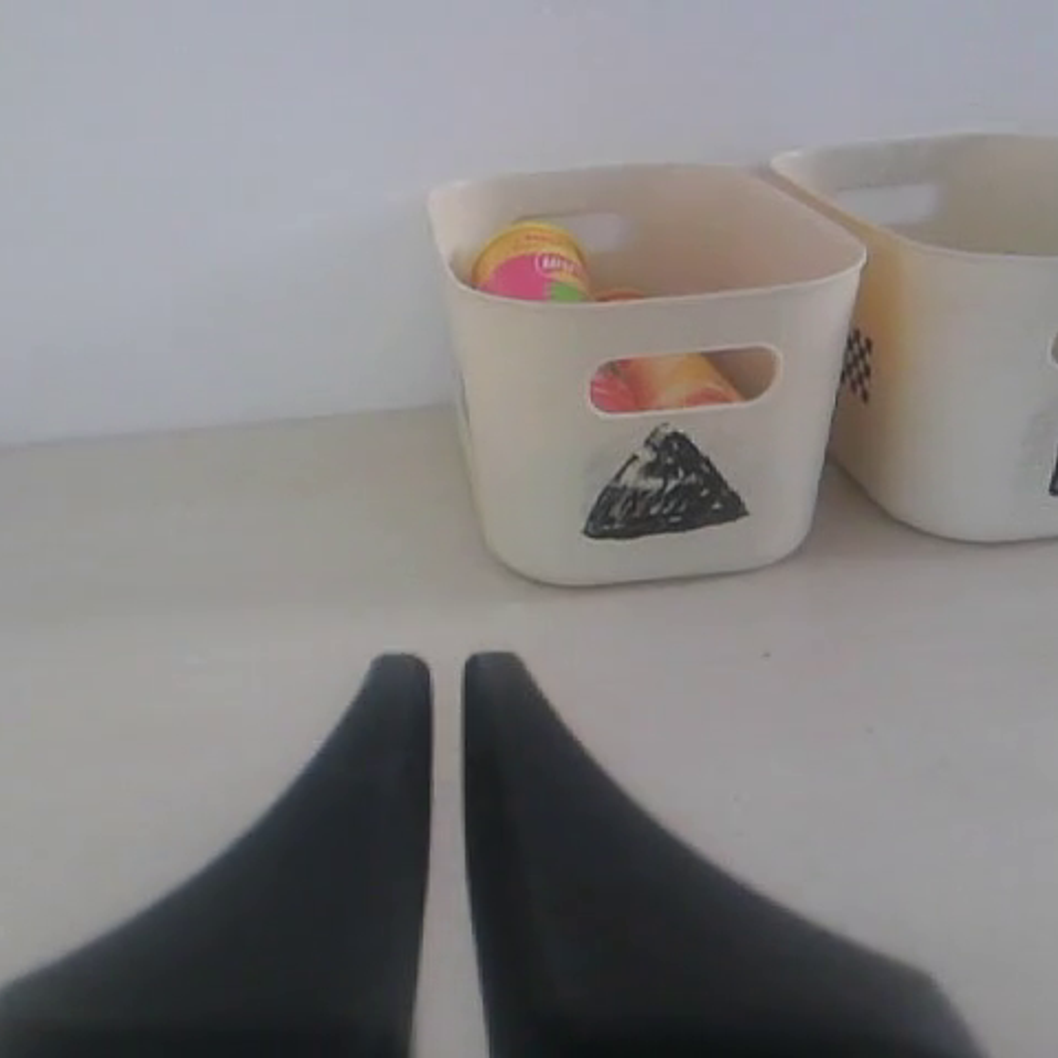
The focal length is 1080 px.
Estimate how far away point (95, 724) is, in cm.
44.4
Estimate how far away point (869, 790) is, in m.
0.386
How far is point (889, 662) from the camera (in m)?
0.446
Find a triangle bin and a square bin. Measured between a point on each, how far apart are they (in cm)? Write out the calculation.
Triangle bin: pixel (519, 452), depth: about 46.7 cm
Square bin: pixel (953, 417), depth: about 48.1 cm
Gap in the image plane: about 19.2 cm
Depth gap = 48.1 - 46.7 = 1.4 cm
Distance = sqrt(gap in the image plane^2 + depth gap^2) = sqrt(19.2^2 + 1.4^2) = 19.3 cm
